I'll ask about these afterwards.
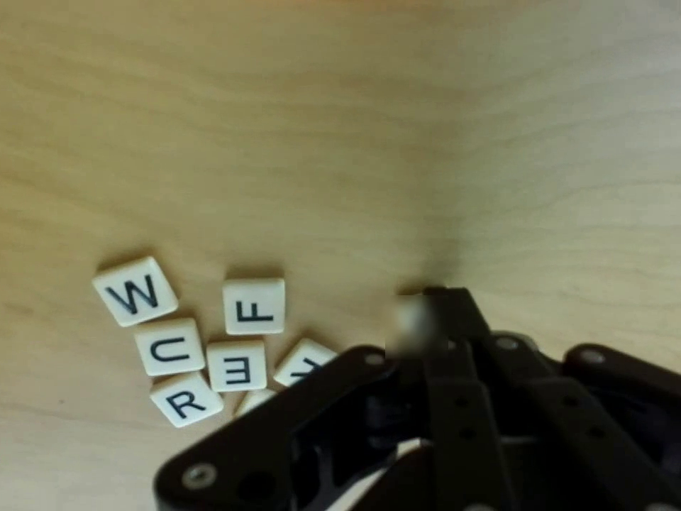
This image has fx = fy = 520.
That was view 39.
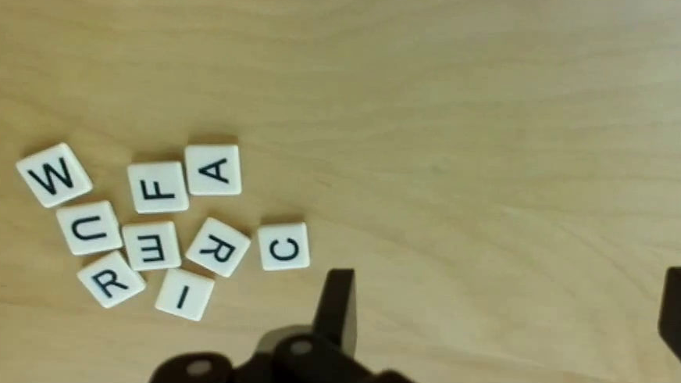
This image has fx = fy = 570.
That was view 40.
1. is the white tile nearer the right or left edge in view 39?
left
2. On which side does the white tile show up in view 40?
left
